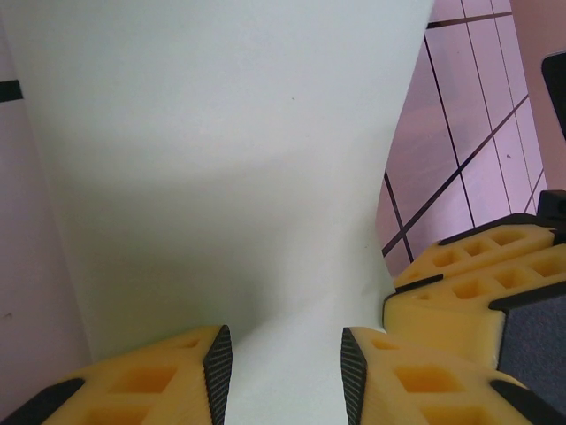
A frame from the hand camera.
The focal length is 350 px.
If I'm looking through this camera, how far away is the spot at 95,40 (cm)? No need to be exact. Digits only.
9
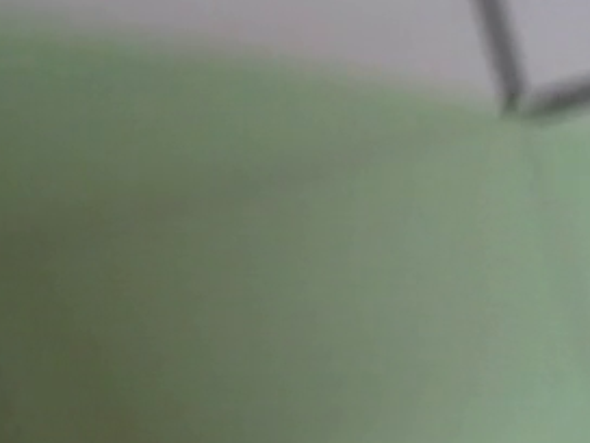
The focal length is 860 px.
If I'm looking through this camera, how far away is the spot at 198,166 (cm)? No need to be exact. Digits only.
14
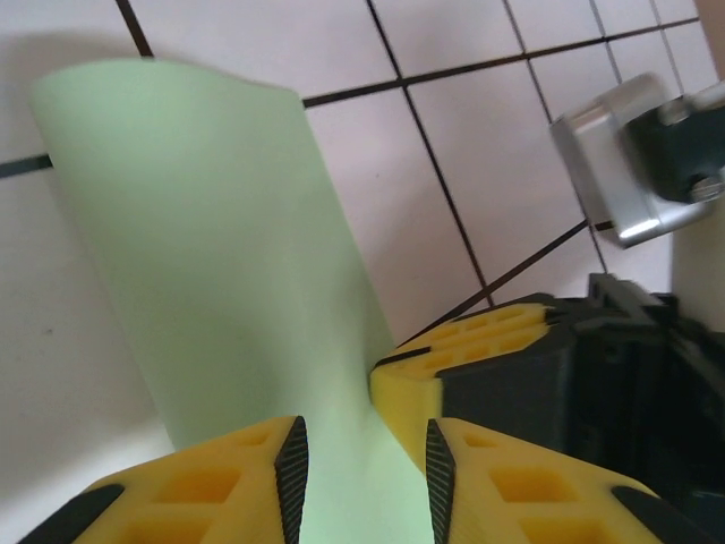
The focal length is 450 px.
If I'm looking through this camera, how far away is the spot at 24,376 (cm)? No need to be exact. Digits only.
11
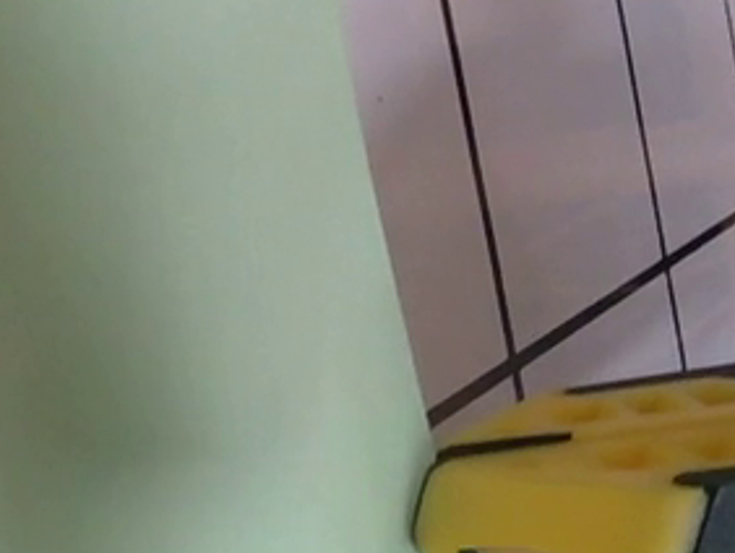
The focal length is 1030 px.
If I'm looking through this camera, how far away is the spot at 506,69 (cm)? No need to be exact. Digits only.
25
